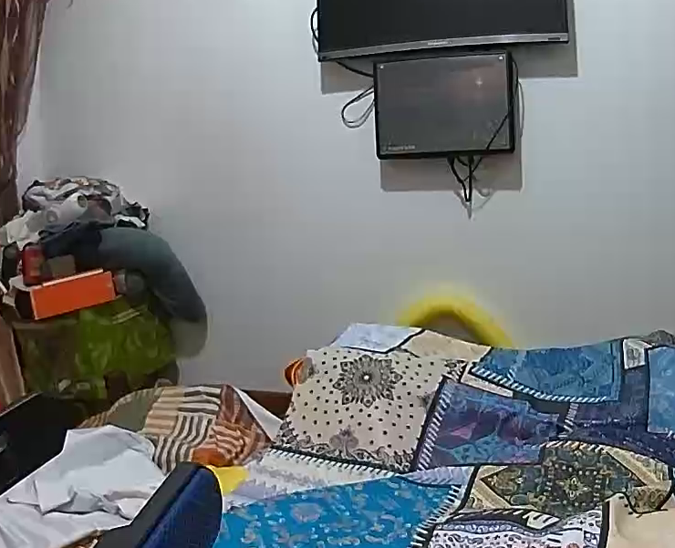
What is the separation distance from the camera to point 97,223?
175.9 cm

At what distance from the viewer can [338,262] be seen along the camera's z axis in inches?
70.85

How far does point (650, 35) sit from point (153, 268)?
1695 millimetres

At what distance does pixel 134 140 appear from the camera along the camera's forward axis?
2.013 meters

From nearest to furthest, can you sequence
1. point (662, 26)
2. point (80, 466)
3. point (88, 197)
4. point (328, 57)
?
point (80, 466) → point (662, 26) → point (328, 57) → point (88, 197)

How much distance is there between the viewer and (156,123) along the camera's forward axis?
6.445 feet

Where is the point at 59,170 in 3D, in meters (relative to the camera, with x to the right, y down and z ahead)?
(-1.200, -0.445, 2.178)

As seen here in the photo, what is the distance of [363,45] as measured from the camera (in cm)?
157.2

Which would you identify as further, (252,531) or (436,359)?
(436,359)

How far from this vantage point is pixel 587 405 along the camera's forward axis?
0.815 m

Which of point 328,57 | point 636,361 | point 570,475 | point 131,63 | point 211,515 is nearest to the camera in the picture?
point 211,515

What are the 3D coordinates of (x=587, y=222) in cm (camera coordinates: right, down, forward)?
(70.7, -15.7, 149.6)

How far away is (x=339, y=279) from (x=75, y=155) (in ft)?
4.152

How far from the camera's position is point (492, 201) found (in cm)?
159.0

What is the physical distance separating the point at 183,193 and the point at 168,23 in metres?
0.646

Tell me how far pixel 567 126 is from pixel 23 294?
69.81 inches

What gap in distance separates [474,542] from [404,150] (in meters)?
1.269

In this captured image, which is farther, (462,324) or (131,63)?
(131,63)

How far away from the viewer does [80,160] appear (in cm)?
212.7

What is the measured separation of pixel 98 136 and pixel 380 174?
1.185m

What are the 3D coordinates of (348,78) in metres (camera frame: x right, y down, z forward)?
(0.019, -0.603, 1.681)

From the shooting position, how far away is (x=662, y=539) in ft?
1.275

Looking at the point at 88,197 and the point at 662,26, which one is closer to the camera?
the point at 662,26
